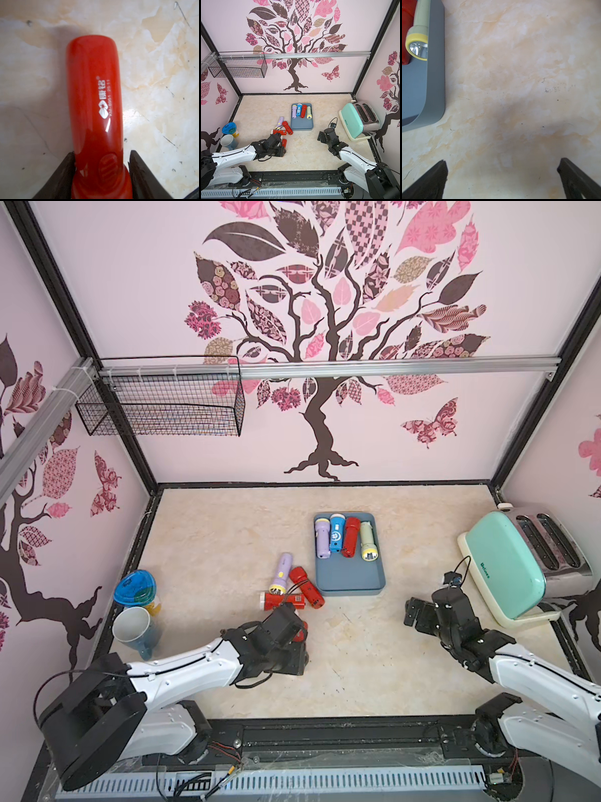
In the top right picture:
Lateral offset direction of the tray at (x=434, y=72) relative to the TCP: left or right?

Left, I think.

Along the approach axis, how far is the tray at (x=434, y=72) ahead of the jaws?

Around 10.8 cm forward.

